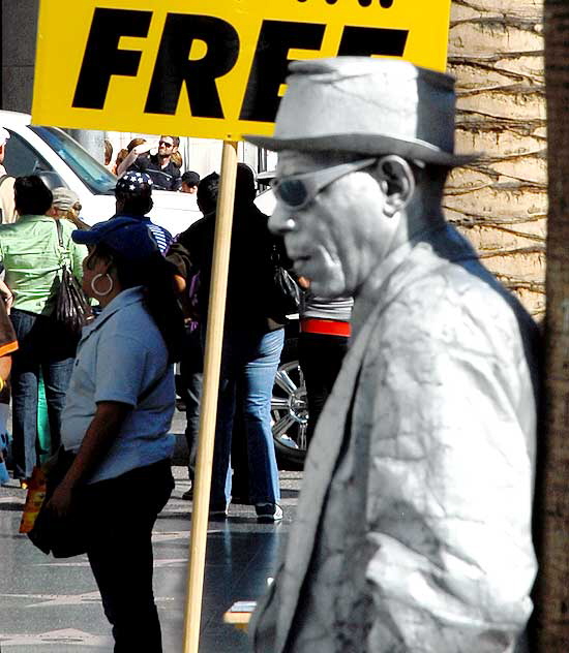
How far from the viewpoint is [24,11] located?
42.4m

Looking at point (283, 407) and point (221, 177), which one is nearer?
point (221, 177)

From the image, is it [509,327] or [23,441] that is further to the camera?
[23,441]

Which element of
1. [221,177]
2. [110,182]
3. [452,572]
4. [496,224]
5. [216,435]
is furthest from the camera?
[110,182]

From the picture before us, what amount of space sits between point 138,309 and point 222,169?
29.7 inches

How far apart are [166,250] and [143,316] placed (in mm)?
9113

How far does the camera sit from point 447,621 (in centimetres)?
338

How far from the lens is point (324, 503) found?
3.80 m

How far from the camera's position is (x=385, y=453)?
3.53 meters

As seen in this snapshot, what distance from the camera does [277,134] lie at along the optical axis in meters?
3.98

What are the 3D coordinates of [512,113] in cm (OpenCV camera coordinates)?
(53, -49, 628)

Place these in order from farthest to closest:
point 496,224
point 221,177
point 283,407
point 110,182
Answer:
point 110,182, point 283,407, point 221,177, point 496,224

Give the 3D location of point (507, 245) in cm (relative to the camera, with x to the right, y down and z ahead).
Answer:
(53, -19, 639)

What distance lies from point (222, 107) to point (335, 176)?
13.9 feet

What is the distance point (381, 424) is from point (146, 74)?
4.62 metres

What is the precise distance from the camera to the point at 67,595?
41.6 feet

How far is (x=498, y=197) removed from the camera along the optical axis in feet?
20.9

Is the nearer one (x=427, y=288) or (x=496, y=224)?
(x=427, y=288)

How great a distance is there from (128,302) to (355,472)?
5.20 m

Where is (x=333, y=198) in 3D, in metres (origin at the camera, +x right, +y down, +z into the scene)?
(0.07, -0.18, 3.85)

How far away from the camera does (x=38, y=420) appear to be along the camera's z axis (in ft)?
61.4

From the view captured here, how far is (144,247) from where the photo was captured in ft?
30.4

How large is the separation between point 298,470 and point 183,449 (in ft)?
4.51
